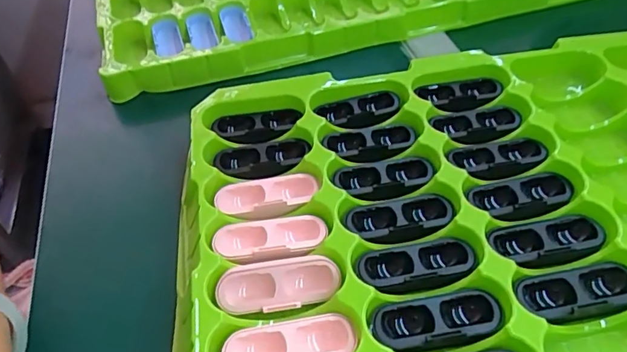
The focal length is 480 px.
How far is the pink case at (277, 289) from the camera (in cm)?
25.3
